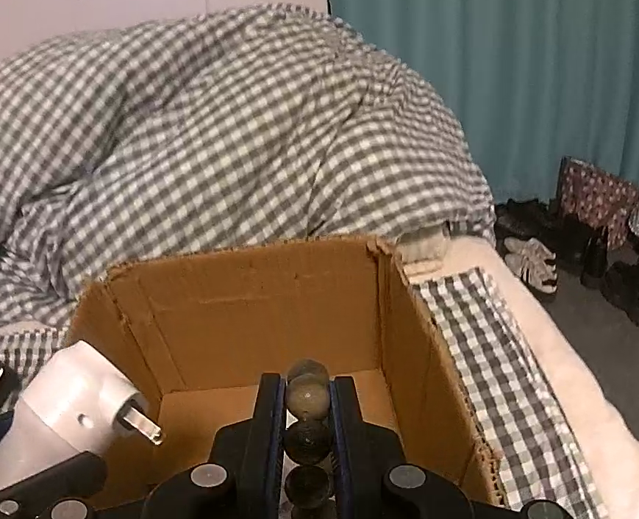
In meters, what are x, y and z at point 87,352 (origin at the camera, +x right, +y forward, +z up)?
(-0.093, 0.164, -0.037)

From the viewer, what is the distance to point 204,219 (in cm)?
44.7

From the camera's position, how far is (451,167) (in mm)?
540

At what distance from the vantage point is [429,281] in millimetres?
484

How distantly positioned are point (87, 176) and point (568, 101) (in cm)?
164.7

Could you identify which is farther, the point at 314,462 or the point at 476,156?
the point at 476,156

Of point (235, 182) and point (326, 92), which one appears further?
point (326, 92)

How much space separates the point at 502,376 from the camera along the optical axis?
370 mm

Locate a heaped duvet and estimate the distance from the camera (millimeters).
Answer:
(196, 131), 455 millimeters

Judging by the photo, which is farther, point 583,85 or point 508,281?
point 583,85

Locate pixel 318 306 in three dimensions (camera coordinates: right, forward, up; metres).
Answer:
(-0.001, 0.351, -0.036)

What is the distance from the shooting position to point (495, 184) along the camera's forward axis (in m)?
1.639

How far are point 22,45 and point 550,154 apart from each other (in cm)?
188.5

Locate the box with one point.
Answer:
[262, 307]

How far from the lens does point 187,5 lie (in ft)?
3.531

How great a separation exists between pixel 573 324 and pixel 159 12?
4.981ft

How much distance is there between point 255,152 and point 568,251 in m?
1.403

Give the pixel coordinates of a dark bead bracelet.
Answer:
(306, 443)

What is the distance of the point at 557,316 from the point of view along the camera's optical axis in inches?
50.34

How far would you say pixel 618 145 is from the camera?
156.7 centimetres
